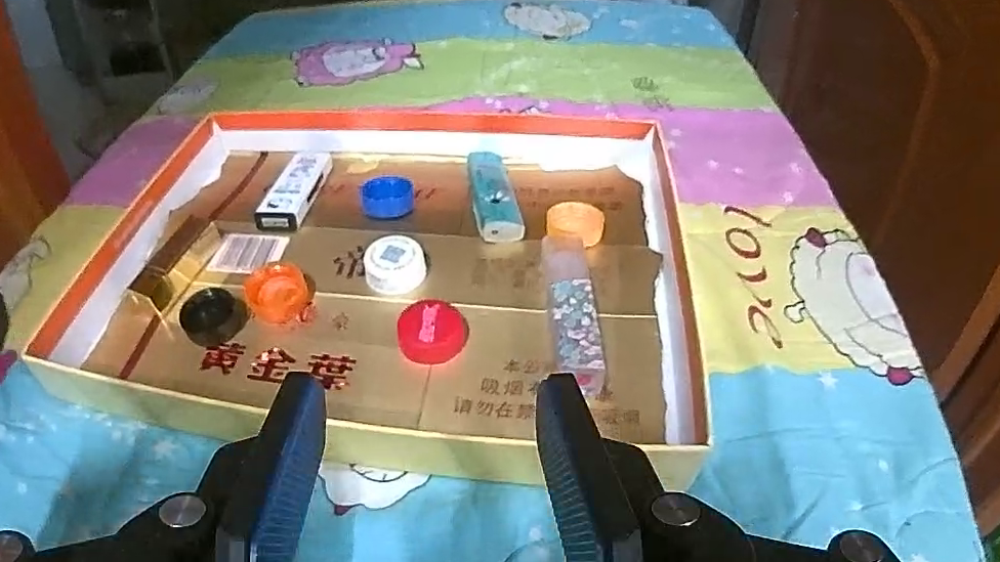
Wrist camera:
Would the gripper, opening to 50 mm, be wide enough for the red cap at (432,331)? (yes/no)

yes

in this photo, which way does the orange cap at (279,290) have to slide to end up at the orange-rimmed shallow box at (672,262): right or left?

right

Is the orange cap at (279,290) thinner than 16 mm across? (yes/no)

no

Moving the red cap at (432,331) toward the black cap at (212,313): is that a move to the left or to the right in this view?

left

